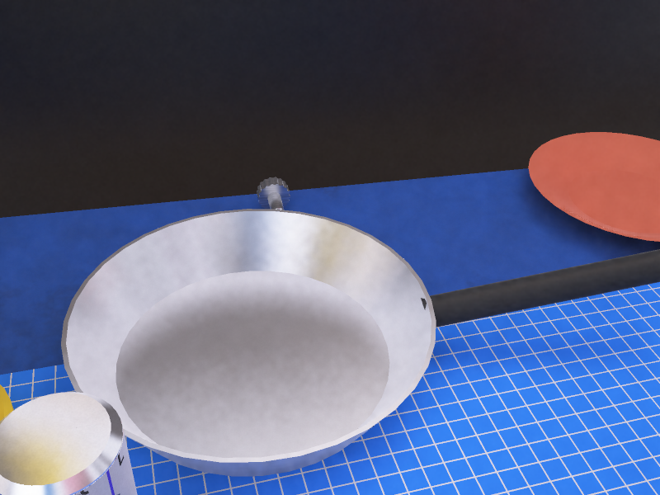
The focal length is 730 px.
[INFO] the pan at x=276, y=334 z distance from camera (inches): 20.5
[INFO] estimated depth of the surface at x=115, y=387 (inches): 18.7
[INFO] the surface at x=120, y=270 vs the surface at x=533, y=134 nearer camera: surface at x=120, y=270
[INFO] the surface at x=473, y=366 depth estimate (inches): 20.0
[INFO] point-to-point distance the surface at x=115, y=387–the pan at x=276, y=334 (inches): 4.5
[INFO] est. distance the surface at x=473, y=366 to the surface at x=160, y=265 (inches): 9.5
